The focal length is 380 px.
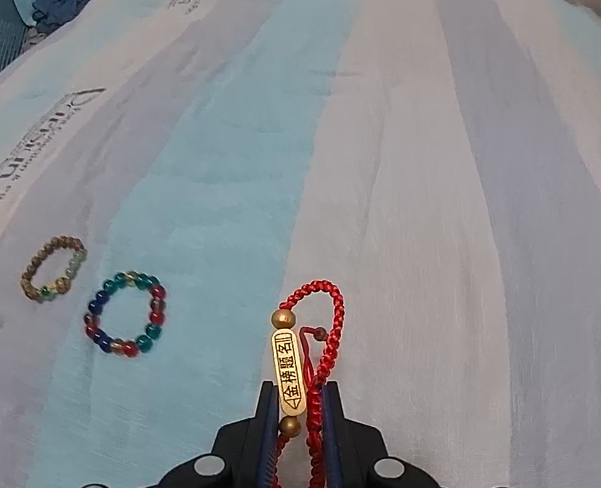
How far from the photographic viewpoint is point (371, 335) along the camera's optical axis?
21.1 centimetres

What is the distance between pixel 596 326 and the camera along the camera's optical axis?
0.204 metres

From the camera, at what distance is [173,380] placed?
0.661 ft

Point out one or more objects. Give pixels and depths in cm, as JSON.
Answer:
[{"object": "striped bed sheet", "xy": [509, 209], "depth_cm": 27.5}]

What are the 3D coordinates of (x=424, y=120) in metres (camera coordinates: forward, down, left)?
(0.362, -0.131, -0.125)

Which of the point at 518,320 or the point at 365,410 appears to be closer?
the point at 365,410

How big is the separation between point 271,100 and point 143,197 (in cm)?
17.8

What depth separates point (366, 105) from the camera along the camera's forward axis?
380 mm

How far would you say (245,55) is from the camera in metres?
0.481

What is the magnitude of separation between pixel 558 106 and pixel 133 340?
0.548 meters

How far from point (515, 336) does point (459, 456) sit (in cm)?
8.5

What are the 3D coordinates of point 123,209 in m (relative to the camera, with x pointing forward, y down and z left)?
(0.295, -0.033, 0.148)

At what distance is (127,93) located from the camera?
447mm

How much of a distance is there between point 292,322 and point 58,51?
0.898 meters

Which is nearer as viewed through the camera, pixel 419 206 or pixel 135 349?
pixel 135 349

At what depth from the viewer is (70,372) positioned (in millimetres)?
206

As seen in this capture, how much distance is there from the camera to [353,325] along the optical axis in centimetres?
21.6

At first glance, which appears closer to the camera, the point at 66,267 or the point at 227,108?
the point at 66,267
